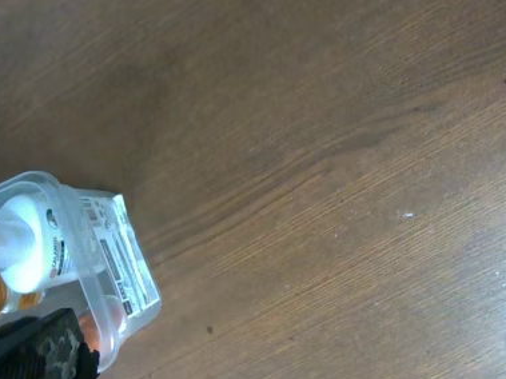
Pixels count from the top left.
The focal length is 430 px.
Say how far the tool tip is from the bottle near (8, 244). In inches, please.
Estimated at 9.0 inches.
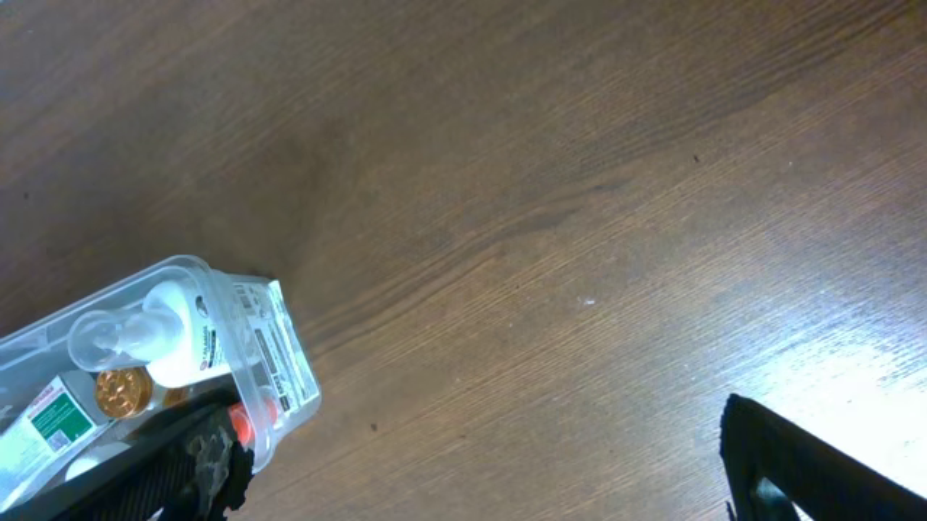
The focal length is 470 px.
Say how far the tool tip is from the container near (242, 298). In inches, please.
Estimated at 9.8 inches.
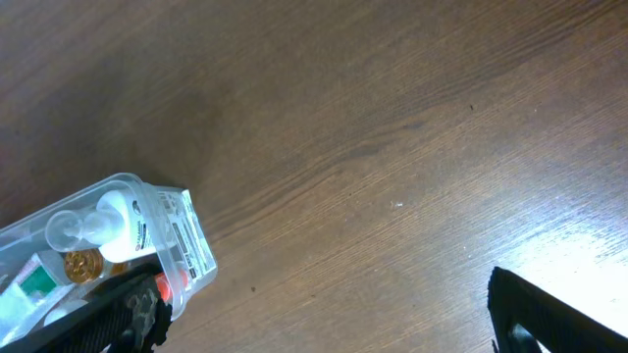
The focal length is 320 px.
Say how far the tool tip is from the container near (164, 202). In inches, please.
Estimated at 9.9 inches.
